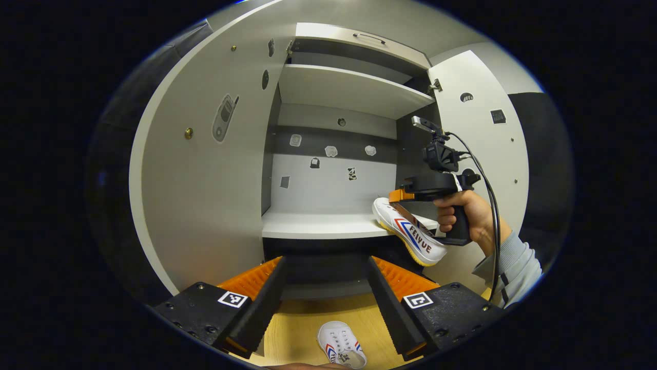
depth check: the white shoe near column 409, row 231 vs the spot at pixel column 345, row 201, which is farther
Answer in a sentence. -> That's the spot at pixel column 345, row 201.
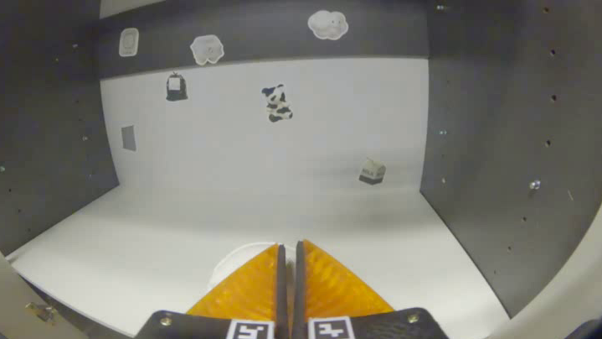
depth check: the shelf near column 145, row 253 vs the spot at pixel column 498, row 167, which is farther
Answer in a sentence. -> That's the shelf near column 145, row 253.
